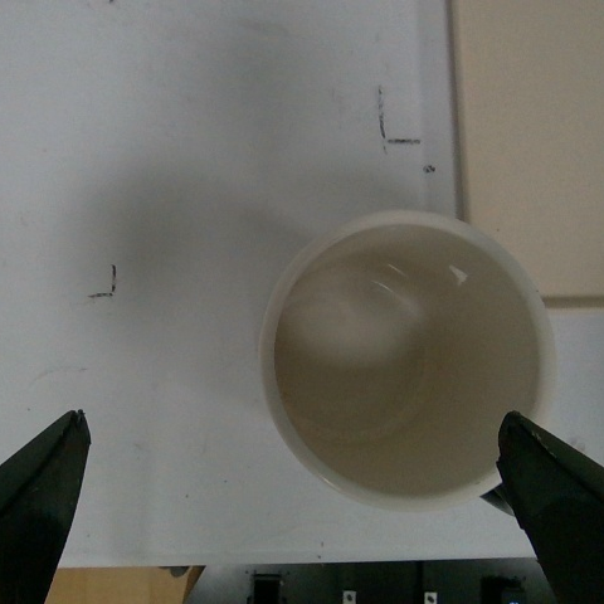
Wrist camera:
**Question:** find the forward offset of the mug from the fingertips along the gripper's pointing direction
**Answer:** Roughly 11.6 cm ahead of the tips.

**Question:** Side of the mug with respect to the end effector: left or right?
**Answer:** right

